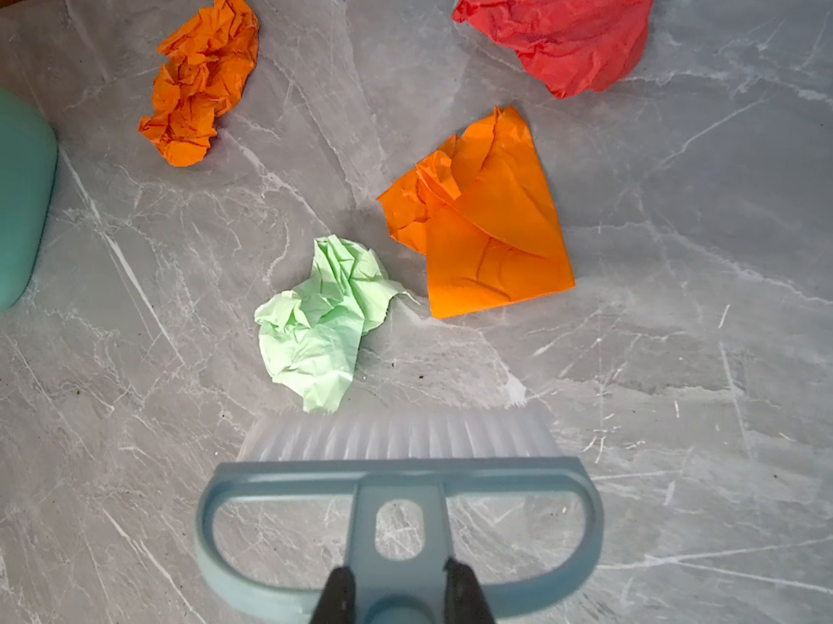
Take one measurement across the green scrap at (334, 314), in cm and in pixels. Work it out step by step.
Physical size ≈ 9.0 cm
Edges: (276, 383), (379, 262)
Size in the image = √((379 − 276)² + (383 − 262)²) = 159 px
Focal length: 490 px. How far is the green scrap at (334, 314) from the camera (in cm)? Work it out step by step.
Depth = focal length × physical size ÷ size in the image = 490 × 9.0 ÷ 159 = 27.7 cm
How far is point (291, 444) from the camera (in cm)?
13.6
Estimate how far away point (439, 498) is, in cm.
11.2
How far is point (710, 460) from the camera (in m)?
0.23
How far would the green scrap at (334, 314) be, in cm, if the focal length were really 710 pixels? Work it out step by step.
Depth = focal length × physical size ÷ size in the image = 710 × 9.0 ÷ 159 = 40.2 cm
